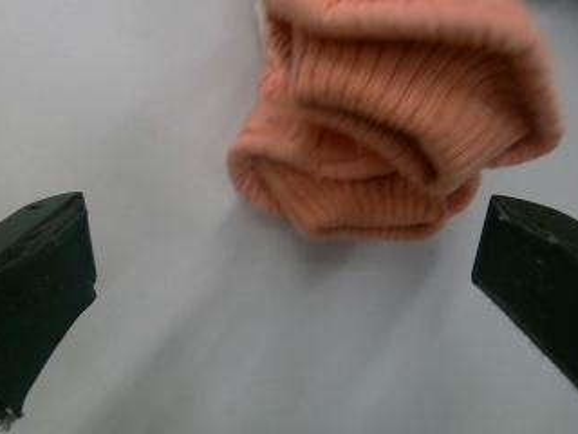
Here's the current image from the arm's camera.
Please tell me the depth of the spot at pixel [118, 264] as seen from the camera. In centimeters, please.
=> 15.4 cm
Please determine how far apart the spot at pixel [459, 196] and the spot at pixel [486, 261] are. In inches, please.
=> 2.5 in
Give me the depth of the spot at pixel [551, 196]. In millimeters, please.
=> 207 mm
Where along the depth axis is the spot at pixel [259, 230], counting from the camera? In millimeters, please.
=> 172 mm
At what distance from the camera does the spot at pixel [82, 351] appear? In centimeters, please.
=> 13.8 cm
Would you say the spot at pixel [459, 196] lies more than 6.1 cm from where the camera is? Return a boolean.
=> True
